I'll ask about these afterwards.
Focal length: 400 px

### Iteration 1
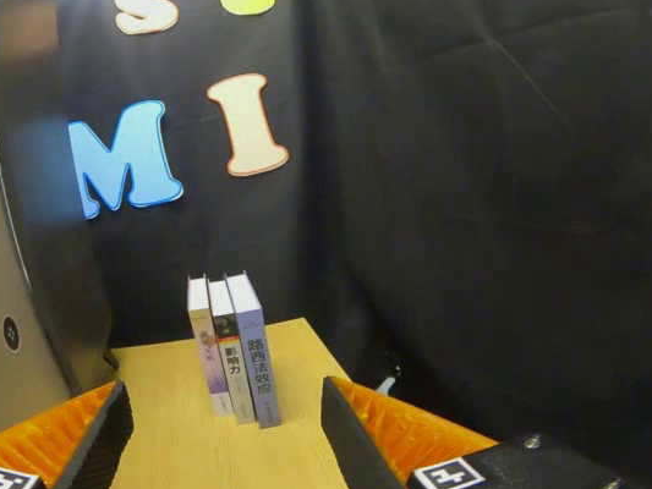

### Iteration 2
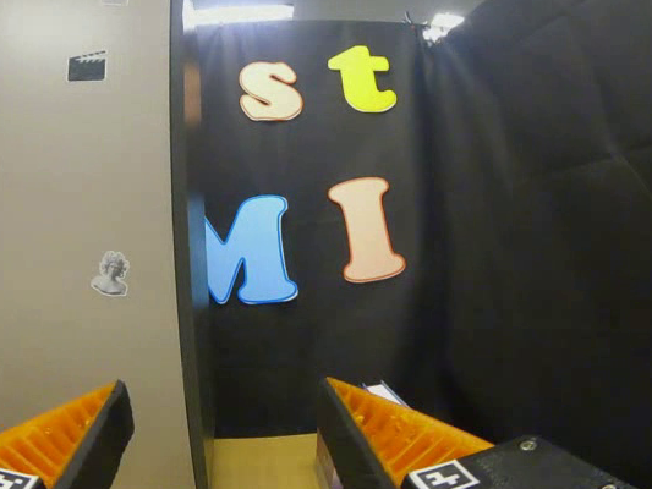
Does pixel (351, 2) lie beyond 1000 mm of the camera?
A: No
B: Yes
B
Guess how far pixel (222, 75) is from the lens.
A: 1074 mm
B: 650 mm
A
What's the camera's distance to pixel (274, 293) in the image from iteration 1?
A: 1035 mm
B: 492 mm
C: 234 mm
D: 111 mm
A
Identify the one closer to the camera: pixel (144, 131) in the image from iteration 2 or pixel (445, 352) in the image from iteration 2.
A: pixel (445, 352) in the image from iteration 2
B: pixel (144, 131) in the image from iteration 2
B
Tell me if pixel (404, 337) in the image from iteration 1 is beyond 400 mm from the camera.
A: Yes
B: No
A
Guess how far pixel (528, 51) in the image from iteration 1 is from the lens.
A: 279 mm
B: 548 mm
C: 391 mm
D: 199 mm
B
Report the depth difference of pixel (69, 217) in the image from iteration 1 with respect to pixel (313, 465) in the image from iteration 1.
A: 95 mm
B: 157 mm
A
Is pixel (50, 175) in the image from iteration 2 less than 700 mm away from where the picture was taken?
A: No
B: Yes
B
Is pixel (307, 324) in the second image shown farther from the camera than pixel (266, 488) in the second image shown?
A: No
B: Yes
B
